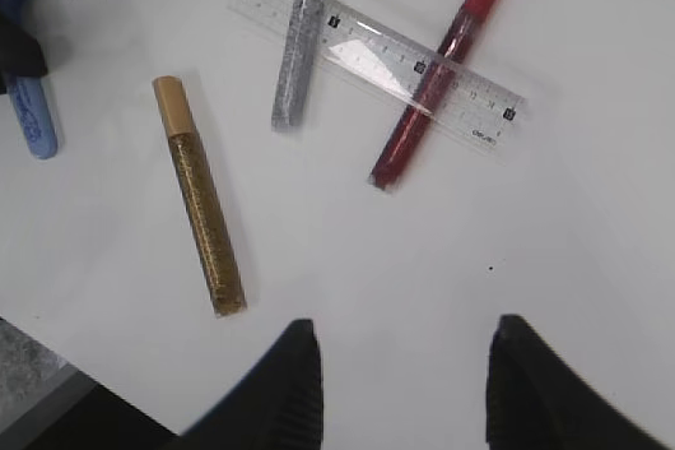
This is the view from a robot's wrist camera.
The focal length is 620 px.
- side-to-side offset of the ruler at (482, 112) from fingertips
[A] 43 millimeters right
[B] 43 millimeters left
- [A]
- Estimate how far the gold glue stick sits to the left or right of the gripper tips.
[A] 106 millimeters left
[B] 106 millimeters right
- [A]
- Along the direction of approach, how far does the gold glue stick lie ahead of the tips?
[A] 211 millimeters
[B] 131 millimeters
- [A]
